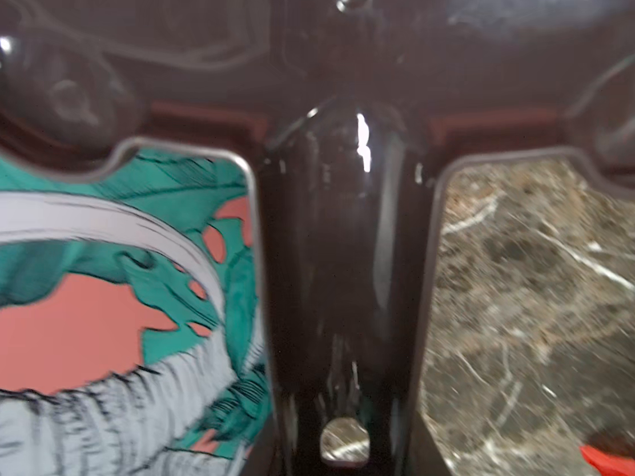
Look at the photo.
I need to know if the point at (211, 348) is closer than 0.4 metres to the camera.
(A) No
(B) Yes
A

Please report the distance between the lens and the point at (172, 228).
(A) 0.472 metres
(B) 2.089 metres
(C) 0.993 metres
A

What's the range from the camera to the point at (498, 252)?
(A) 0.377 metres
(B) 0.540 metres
A

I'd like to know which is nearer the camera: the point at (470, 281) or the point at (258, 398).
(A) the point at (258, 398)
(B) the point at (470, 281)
B

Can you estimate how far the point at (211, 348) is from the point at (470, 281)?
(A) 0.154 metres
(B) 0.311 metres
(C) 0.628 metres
B

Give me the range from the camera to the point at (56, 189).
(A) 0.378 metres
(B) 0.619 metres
A

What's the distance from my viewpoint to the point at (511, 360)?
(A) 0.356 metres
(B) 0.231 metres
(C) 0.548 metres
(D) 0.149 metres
A

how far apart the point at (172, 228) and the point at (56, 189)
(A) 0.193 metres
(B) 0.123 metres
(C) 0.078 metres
B

